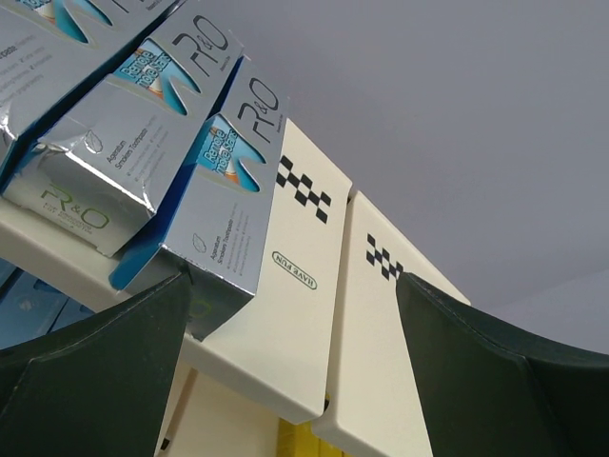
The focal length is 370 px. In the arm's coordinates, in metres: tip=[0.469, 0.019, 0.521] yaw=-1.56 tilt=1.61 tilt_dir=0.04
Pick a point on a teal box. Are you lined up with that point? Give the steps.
Teal box: at (30, 307)
Going straight down, the gripper lands at: (241, 310)
Gap right in the picture ≈ -0.057 m
Gap up in the picture ≈ 0.063 m
Picture right, in the arm's axes = (cos(yaw), sin(yaw)) = (cos(-1.56), sin(-1.56)) = (0.011, -1.000)
Picture up, in the arm's axes = (-sin(yaw), cos(yaw)) = (1.000, 0.011)
Move = gap right × picture right + gap up × picture up = -0.057 × (0.011, -1.000) + 0.063 × (1.000, 0.011) = (0.062, 0.058) m
New position = tip + move = (0.469, 0.019) + (0.062, 0.058) = (0.531, 0.077) m
Length of the move = √(0.062² + 0.058²) = 0.085 m
Lined up (within 0.02 m)? 0.085 ≥ 0.02, so no
